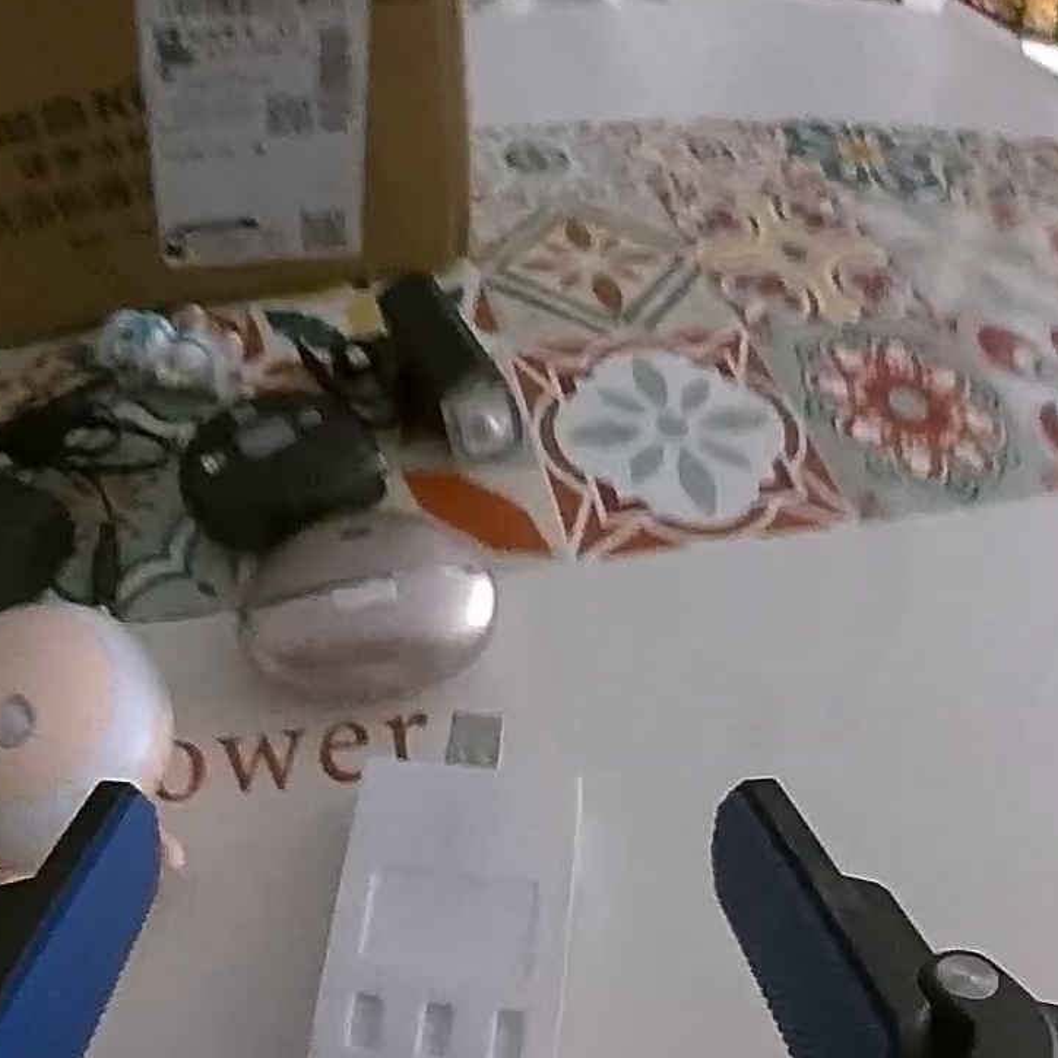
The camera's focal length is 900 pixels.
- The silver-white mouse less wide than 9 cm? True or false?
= True.
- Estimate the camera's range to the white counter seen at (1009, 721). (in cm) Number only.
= 20.5
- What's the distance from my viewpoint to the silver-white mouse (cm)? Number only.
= 20.5
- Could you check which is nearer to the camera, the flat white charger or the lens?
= flat white charger
